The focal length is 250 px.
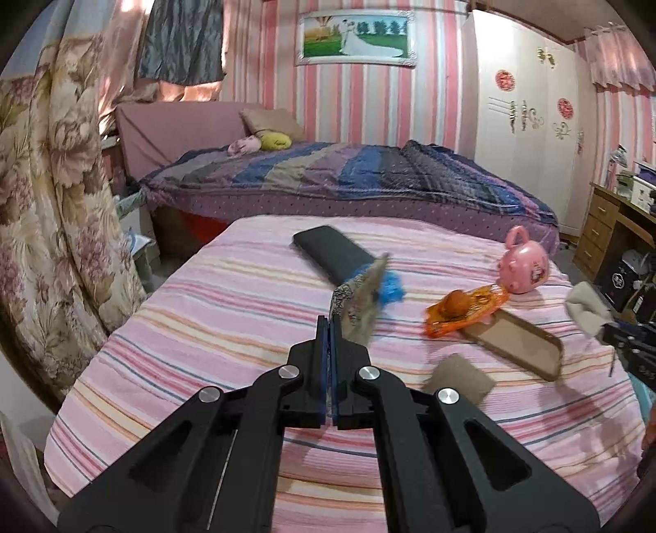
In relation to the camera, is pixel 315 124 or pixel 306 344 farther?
pixel 315 124

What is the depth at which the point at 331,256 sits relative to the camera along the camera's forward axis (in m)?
0.373

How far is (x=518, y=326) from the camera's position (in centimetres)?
25.0

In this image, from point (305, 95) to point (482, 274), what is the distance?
9.316 feet

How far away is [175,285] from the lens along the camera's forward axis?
0.319m

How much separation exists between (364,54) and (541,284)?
281.8cm

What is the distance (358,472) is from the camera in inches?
5.25

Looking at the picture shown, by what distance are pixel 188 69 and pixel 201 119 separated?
448mm

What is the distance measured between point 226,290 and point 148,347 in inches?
5.12

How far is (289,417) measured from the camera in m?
0.065

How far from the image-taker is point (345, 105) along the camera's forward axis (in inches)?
94.10

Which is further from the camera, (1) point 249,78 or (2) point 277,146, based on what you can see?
(1) point 249,78

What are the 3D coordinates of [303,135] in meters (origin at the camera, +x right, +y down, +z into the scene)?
(-0.269, -1.401, 2.577)

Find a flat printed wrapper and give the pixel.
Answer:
(361,303)

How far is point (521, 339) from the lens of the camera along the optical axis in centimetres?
23.1

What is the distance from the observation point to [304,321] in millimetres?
278

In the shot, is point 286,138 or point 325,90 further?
point 325,90

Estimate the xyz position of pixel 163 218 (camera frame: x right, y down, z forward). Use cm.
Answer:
(-89.0, -23.1, 115.7)
